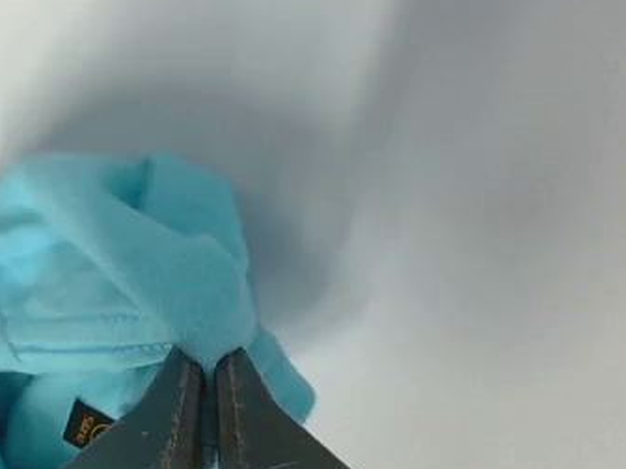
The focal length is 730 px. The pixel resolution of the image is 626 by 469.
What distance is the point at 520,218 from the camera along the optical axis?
0.170m

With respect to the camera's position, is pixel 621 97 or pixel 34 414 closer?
pixel 621 97

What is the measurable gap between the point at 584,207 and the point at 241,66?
0.082 m

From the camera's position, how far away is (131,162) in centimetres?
18.0

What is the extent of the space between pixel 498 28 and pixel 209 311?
3.32 inches

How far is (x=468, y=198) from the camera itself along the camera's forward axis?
0.172 m

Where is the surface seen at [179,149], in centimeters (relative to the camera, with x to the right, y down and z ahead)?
(-3.4, -2.1, 18.6)

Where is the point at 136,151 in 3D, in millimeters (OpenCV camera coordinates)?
(-46, -22, 189)

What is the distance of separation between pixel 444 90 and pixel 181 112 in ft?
0.206

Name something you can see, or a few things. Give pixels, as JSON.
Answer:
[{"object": "small dark sewn-in label", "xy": [88, 421]}]

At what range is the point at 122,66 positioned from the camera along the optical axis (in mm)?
184

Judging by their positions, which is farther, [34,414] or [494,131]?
[34,414]

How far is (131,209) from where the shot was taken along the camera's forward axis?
6.94 inches

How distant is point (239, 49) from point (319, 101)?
0.074 ft

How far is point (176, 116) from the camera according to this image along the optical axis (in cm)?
18.4

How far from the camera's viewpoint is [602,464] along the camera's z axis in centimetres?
18.3

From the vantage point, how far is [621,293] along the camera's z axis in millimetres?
169
